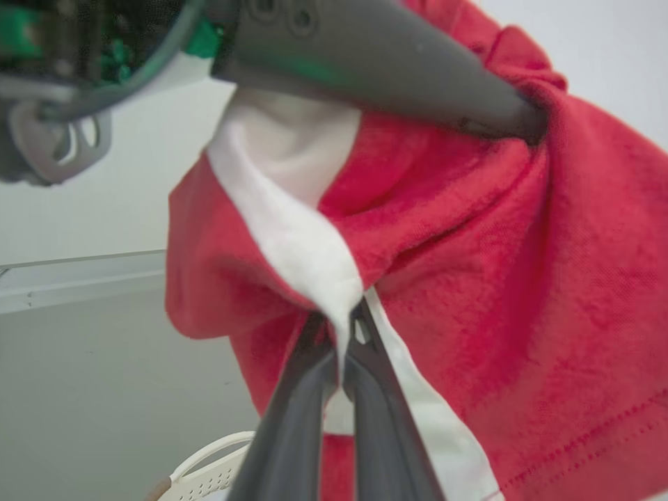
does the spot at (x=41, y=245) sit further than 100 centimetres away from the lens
no

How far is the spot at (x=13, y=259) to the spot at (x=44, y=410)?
24.0 centimetres

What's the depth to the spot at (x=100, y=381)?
49.9 centimetres

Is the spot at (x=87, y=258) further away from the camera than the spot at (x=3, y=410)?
yes

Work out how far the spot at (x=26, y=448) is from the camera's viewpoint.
43.2 centimetres

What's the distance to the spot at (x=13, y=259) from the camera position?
52.7 centimetres

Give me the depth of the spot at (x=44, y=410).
47.2 centimetres

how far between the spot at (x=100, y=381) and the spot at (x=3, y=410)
12.7 centimetres

